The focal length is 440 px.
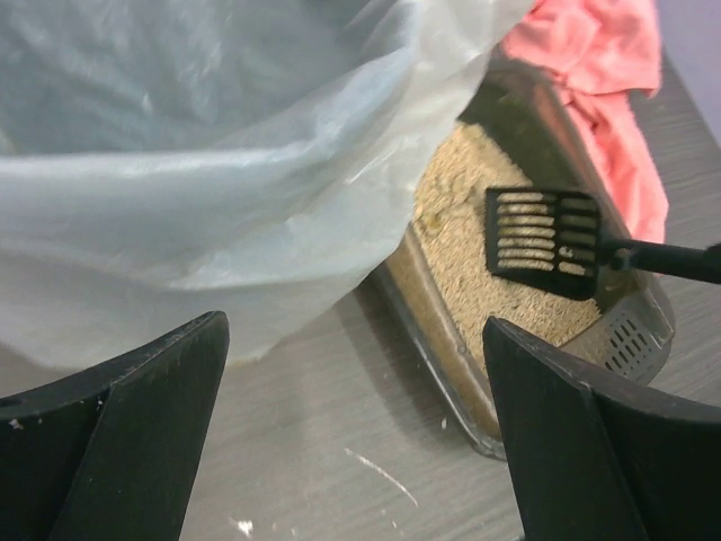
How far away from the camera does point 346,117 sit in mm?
145

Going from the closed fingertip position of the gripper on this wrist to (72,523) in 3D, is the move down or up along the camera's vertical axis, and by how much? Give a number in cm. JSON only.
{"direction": "down", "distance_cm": 2.5}

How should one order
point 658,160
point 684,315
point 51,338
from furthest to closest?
point 658,160 → point 684,315 → point 51,338

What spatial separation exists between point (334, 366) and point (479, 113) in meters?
0.330

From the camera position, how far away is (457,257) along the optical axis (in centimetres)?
44.4

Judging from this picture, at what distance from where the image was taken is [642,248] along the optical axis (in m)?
0.336

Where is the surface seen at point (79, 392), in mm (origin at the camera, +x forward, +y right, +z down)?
(78, -50, 21)

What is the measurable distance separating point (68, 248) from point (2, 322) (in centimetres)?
15.0

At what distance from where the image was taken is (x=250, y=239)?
0.167 metres

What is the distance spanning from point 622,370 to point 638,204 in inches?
9.96

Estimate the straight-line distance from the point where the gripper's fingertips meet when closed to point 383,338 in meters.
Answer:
0.272

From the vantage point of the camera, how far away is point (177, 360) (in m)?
0.107

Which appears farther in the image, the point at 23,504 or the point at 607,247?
the point at 607,247

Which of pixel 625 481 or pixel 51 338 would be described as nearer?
pixel 625 481

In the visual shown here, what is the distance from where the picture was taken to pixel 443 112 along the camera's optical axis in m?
0.260

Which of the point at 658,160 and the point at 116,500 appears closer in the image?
the point at 116,500

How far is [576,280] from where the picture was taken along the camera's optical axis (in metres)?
0.382

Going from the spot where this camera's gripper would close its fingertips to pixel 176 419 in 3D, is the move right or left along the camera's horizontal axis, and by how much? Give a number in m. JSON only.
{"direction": "left", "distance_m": 0.043}

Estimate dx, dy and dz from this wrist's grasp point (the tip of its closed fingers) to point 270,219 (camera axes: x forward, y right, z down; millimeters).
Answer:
(11, -30, -36)

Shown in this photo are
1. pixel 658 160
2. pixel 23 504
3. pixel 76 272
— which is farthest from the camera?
pixel 658 160

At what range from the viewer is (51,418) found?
2.52 inches

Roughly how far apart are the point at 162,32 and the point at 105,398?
0.783 feet

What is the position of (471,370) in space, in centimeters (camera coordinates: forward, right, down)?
(33.9, 8.5, 7.5)

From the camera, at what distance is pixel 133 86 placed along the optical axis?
0.257 m

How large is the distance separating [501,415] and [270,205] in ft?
0.318

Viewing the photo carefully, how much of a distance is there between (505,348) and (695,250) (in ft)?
0.895

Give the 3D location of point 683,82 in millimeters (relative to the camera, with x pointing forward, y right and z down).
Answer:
(690, 510, -300)
